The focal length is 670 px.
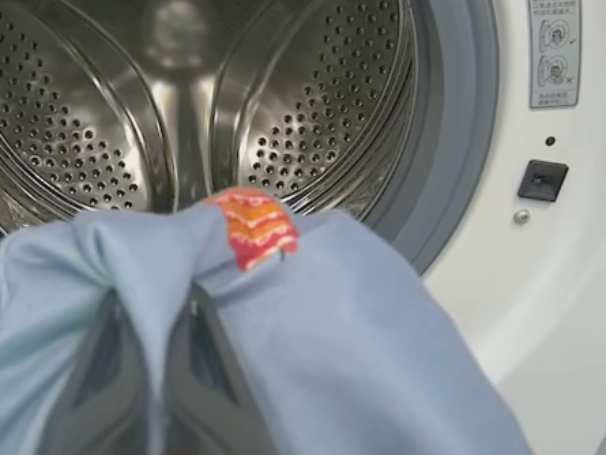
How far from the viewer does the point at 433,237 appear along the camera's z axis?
1.277 ft

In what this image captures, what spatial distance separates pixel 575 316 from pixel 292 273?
33.6 centimetres

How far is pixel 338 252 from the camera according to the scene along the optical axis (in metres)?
0.115

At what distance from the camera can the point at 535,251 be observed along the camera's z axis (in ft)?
1.327

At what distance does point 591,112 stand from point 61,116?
0.465m

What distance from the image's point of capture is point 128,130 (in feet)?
2.167

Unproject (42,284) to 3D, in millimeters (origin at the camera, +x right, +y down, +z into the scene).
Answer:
(-40, 9, 100)

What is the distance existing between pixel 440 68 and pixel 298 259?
265 millimetres

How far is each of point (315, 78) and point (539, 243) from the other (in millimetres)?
327

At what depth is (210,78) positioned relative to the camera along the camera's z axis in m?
0.650

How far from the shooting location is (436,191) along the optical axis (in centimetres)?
37.7

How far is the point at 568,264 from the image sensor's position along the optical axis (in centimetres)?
40.3

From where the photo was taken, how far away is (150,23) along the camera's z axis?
0.613 metres

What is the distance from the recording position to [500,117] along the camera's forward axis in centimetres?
36.7

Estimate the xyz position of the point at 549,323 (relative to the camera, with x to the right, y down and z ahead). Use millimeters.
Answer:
(135, 54, 411)

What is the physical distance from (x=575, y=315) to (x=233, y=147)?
0.378 meters

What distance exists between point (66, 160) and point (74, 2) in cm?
15.7

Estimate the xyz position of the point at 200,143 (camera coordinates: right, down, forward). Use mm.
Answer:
(-104, -84, 680)
